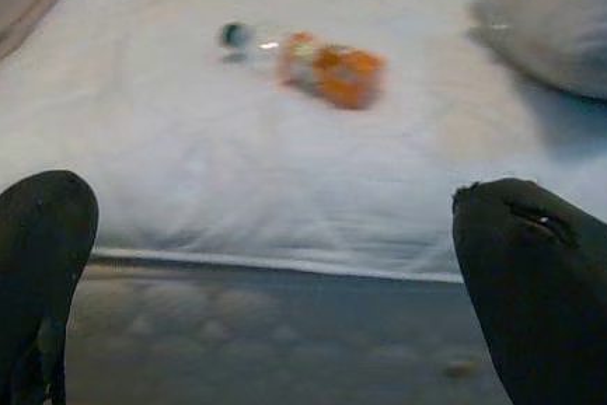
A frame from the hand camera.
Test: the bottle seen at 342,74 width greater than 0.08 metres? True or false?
false
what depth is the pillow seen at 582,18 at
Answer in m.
0.457 metres
